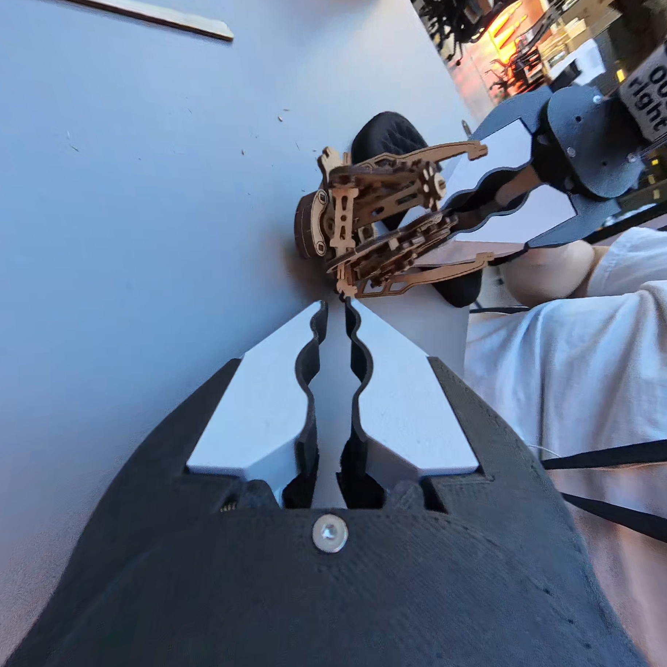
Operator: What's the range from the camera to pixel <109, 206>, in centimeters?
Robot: 10.9 cm
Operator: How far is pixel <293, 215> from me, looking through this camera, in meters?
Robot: 0.169 m
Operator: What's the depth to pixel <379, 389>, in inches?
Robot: 3.3 in
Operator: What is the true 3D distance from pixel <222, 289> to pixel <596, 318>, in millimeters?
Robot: 361 mm
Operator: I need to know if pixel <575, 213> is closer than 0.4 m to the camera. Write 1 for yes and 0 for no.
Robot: 1
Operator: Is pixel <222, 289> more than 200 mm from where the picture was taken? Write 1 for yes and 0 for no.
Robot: 0
